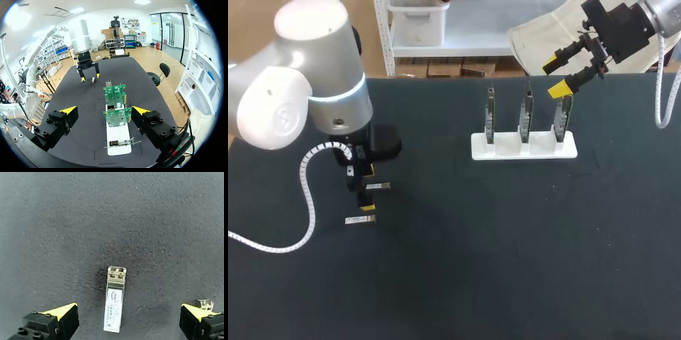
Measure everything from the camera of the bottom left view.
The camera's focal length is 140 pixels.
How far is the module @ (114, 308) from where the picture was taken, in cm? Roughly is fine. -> 11cm
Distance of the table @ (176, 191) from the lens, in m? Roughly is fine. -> 0.12m
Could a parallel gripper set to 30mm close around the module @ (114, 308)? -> yes
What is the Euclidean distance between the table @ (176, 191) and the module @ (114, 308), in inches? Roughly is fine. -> 5in
